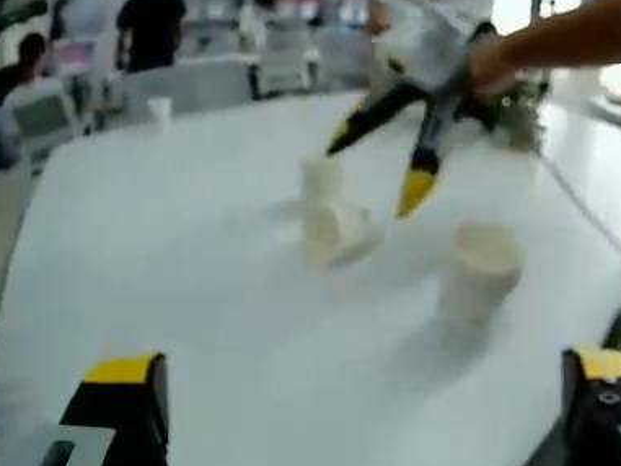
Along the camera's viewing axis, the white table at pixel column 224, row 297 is 15.1 in out.
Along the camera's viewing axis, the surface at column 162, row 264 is 16.9 in out.
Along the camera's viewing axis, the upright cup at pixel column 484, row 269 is 9.9 in out.
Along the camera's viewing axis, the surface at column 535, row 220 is 20.3 in out.
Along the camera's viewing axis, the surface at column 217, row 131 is 37.1 in out.
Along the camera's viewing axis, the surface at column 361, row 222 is 16.5 in out.
